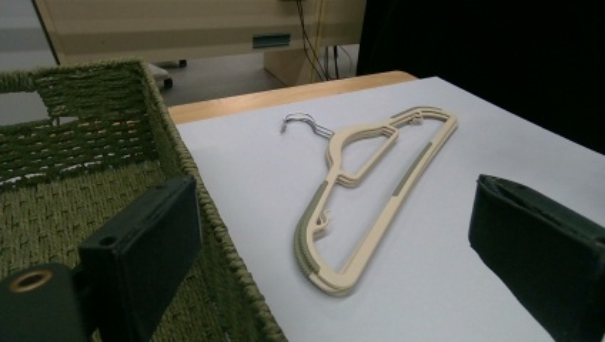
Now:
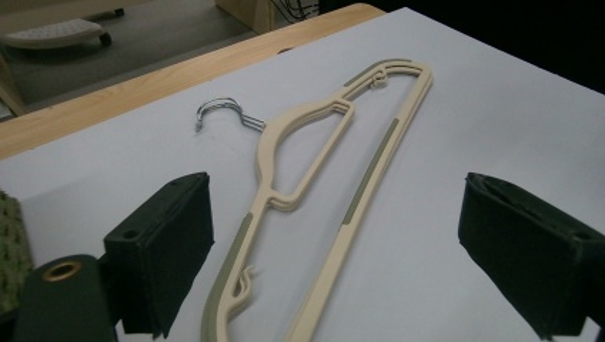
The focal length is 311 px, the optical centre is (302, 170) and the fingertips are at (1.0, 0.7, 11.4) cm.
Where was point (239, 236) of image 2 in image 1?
[319, 192]
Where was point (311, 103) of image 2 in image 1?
[368, 125]
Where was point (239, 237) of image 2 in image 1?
[318, 192]
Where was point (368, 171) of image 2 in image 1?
[410, 170]
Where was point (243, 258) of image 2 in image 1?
[322, 205]
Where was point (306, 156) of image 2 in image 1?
[362, 156]
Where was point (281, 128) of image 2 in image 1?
[346, 136]
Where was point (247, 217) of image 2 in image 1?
[324, 183]
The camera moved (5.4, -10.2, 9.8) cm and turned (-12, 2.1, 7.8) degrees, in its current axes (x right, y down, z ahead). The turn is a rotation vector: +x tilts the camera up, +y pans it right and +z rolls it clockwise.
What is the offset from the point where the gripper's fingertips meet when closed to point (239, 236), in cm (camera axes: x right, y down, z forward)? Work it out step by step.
In image 1: (319, 192)
Lens distortion: small
Without the rotation = (319, 192) rotated by (12, -2.1, -7.8) degrees = (306, 125)
Parallax in y = 125 - 236 = -111 px
Pixels from centre = 125 - 170 = -45 px
Depth = (focal length * move down - pixels from centre * move ahead) / parallax = (311 * (-10.2) - (-45) * 9.8) / (-111) = (-3172.2 - (-441)) / (-111) = -2731.2 / (-111) = 24.6 cm
Right of the camera = (x - centre x) * depth / focal length = (239 - 302) * 24.6 / 311 = -5.0 cm
Down from the camera = (y - centre y) * depth / focal length = (236 - 170) * 24.6 / 311 = 5.2 cm
From the fingertips = (right, down, depth) - fingertips = (-5.0, 5.2, 24.6) - (1.0, 0.7, 11.4) = (-6.0, 4.5, 13.2) cm
Between the fingers? no
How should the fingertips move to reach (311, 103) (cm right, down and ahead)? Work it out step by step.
In image 1: (368, 125)
Lens distortion: small
Without the rotation = (368, 125) rotated by (12, -2.1, -7.8) degrees = (348, 48)
Parallax in y = 48 - 103 = -55 px
Pixels from centre = 48 - 170 = -122 px
Depth = (focal length * move down - pixels from centre * move ahead) / parallax = (311 * (-10.2) - (-122) * 9.8) / (-55) = (-3172.2 - (-1195.6)) / (-55) = -1976.6 / (-55) = 35.9 cm
Right of the camera = (x - centre x) * depth / focal length = (311 - 302) * 35.9 / 311 = 1.0 cm
Down from the camera = (y - centre y) * depth / focal length = (103 - 170) * 35.9 / 311 = -7.7 cm
From the fingertips = (right, down, depth) - fingertips = (1.0, -7.7, 35.9) - (1.0, 0.7, 11.4) = (0.0, -8.4, 24.5) cm
Between the fingers? no
